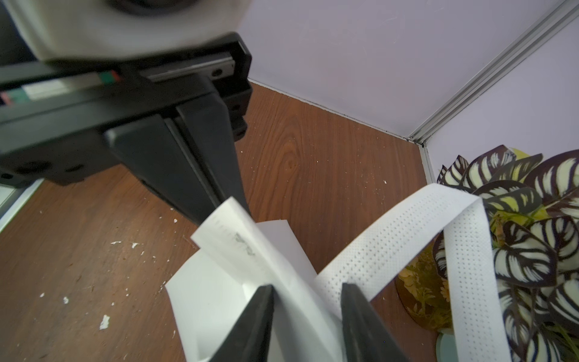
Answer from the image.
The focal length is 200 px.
Q1. For this image, is the camera closer to the spot at pixel (438, 93) or not, when compared with the spot at pixel (244, 96)?
A1. no

Q2. Distance of the spot at pixel (314, 13) from the lens?
A2. 16.5 inches

Q3. Could you figure out which of the spot at pixel (70, 211) and the spot at pixel (295, 101) is farther away?
A3. the spot at pixel (295, 101)

Q4. What's the distance to the spot at pixel (352, 73) from the camera position?
A4. 20.1 inches

Q5. Does the spot at pixel (119, 125) lie beyond 1.4 inches of the camera?
A5. yes

Q6. distance from the spot at pixel (438, 93) to the spot at pixel (314, 13)?
A6. 14.4 inches

